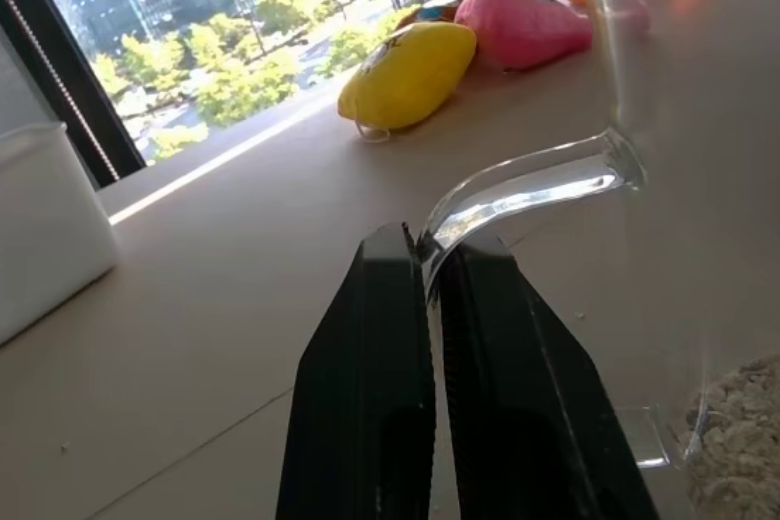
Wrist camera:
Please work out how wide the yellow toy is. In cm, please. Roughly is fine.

For the yellow toy, the width is 6cm.

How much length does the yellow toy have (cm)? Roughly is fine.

The actual length of the yellow toy is close to 10cm.

